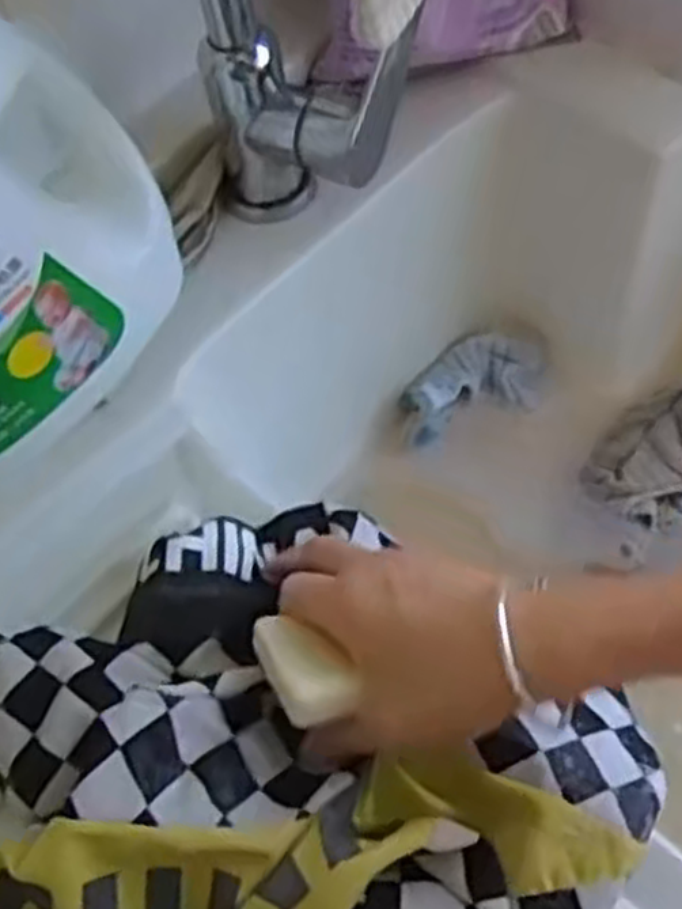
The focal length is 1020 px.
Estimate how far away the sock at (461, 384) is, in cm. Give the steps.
Edges: (399, 407), (545, 354)
True size ≈ 10.5 cm
Size in the image = sqrt((545 - 399)^2 + (407 - 354)^2) = 155 px
Distance = focal length * true size / size in the image = 1020 * 10.5 / 155 = 69.1 cm
